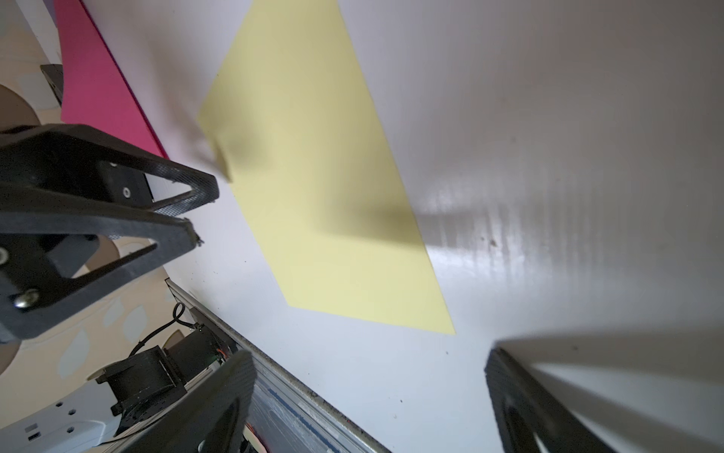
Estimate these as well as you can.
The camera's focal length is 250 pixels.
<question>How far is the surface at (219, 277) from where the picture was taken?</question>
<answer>roughly 29.9 cm</answer>
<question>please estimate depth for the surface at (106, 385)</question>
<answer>roughly 37.5 cm</answer>
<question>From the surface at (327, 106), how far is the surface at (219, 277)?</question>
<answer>roughly 27.9 cm</answer>
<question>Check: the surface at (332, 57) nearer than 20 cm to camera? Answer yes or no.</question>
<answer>yes</answer>
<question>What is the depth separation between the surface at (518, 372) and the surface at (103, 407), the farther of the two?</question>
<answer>roughly 27.6 cm</answer>
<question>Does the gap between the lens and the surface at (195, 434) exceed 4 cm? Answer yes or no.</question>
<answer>yes</answer>
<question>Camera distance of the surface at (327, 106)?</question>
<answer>roughly 9.3 cm</answer>
